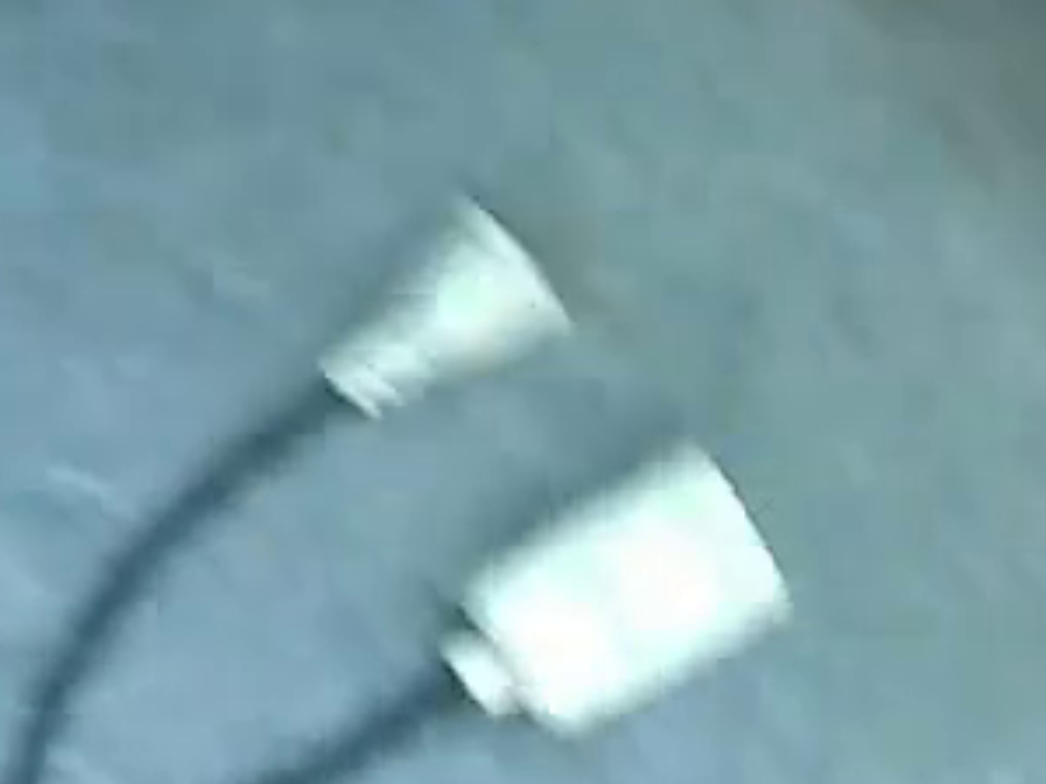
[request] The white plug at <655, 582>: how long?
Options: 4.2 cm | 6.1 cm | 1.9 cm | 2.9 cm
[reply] 6.1 cm
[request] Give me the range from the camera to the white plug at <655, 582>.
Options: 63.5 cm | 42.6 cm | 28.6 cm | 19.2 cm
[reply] 28.6 cm
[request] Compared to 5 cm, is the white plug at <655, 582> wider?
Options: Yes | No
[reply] No
